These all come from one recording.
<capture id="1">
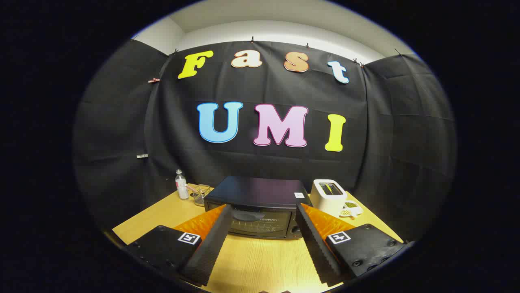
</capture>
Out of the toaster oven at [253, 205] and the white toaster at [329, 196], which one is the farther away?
the white toaster
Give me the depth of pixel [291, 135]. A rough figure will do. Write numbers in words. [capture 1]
eighty-four centimetres
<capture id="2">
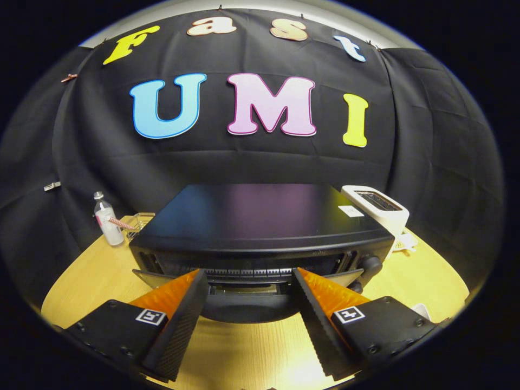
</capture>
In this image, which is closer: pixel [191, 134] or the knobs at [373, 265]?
the knobs at [373, 265]
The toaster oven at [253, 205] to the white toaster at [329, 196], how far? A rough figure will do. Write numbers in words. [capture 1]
thirty centimetres
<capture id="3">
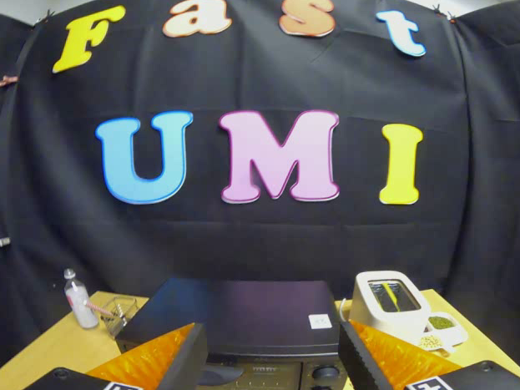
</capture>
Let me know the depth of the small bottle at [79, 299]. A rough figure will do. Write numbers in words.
fifty centimetres
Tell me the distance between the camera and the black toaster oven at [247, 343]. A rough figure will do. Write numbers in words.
thirty centimetres
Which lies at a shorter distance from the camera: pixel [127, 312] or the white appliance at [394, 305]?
the white appliance at [394, 305]
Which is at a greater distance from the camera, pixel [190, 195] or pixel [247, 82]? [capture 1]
pixel [247, 82]
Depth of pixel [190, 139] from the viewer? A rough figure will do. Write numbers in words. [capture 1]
seventy-nine centimetres
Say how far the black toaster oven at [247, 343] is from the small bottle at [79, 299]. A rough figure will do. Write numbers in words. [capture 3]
forty-seven centimetres
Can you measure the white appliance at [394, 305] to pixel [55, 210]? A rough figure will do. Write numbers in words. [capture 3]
one hundred centimetres
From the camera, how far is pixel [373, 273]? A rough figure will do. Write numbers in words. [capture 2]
seventeen centimetres
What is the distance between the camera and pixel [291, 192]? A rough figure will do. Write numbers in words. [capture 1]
forty-one centimetres
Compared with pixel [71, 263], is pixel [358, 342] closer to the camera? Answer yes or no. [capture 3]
yes
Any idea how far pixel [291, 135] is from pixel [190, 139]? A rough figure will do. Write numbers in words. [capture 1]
sixty-seven centimetres
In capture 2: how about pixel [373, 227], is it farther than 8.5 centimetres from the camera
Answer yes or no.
yes
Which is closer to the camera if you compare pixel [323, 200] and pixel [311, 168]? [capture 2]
pixel [323, 200]
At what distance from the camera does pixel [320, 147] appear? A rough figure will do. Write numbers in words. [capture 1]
eighty-six centimetres
